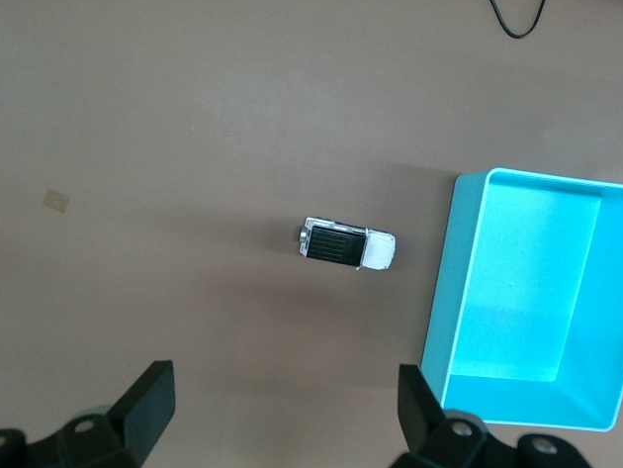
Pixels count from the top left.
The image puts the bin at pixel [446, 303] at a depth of 50.7 cm.
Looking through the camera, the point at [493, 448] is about 10.2 cm away.
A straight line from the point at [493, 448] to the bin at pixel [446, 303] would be 42.6 cm long.
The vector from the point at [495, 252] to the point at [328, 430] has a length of 36.7 cm.
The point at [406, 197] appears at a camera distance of 52.9 cm.
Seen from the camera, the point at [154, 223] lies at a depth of 51.5 cm.
